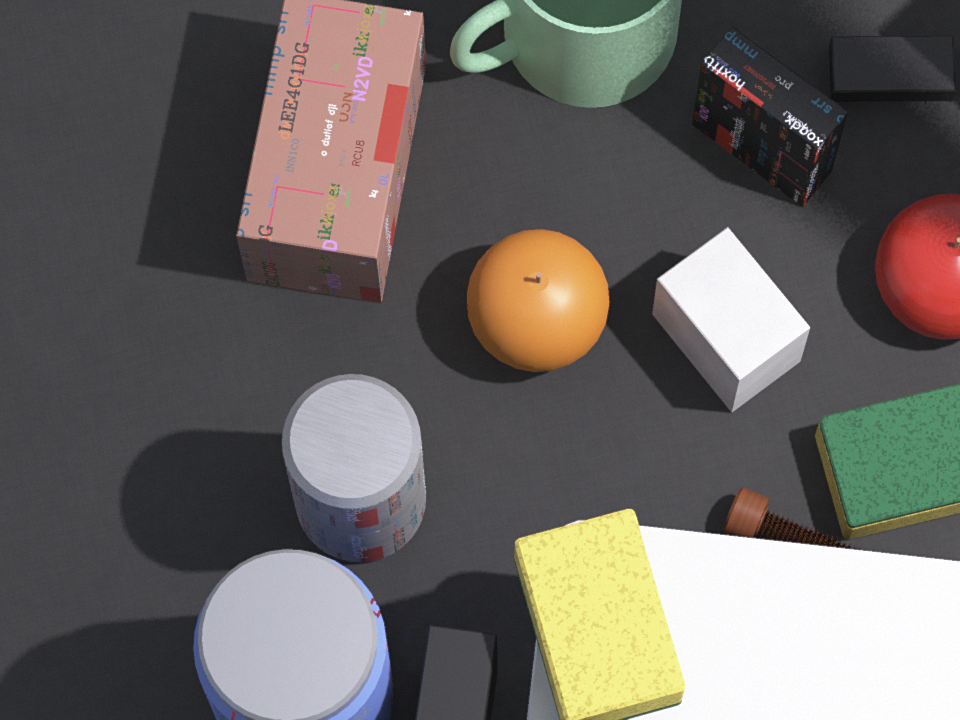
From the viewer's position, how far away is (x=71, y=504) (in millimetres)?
1805

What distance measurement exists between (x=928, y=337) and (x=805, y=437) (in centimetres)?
8.3

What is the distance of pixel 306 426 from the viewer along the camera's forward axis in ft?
5.54

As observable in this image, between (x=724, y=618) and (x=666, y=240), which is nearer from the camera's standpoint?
(x=724, y=618)

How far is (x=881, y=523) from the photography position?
1.78 meters

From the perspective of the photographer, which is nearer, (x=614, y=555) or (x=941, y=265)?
(x=614, y=555)

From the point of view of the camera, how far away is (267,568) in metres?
1.65

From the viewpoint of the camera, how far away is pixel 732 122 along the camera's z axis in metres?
1.81

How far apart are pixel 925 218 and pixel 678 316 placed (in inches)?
5.21

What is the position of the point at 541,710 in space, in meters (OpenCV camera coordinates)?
(0.029, 0.165, 1.675)

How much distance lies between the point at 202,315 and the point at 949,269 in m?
0.38

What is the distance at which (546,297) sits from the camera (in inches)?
69.50

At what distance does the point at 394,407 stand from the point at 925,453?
0.909ft

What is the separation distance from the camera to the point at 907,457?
177.6cm

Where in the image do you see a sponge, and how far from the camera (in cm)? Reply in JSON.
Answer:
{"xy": [599, 619], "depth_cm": 164.8}

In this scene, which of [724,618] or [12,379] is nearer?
[724,618]

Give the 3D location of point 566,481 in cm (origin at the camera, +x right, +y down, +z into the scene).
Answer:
(4.4, 6.2, 180.7)

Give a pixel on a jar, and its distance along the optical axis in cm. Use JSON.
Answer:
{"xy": [293, 643], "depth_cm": 163.6}

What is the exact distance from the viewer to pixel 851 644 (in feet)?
5.52
